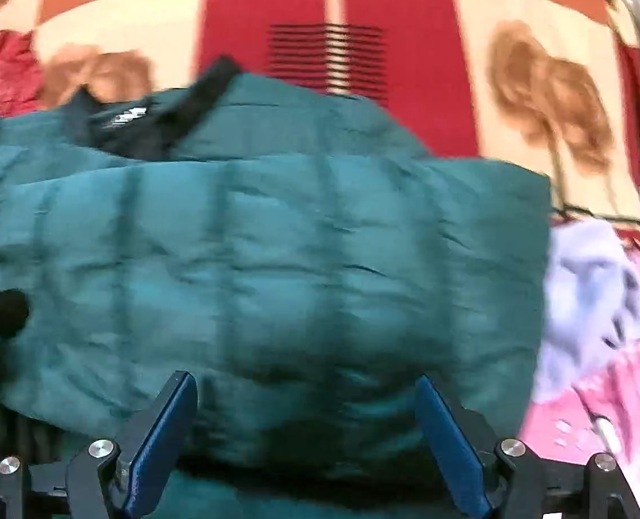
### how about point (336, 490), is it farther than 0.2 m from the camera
no

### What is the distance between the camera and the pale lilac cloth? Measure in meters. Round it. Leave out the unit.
0.23

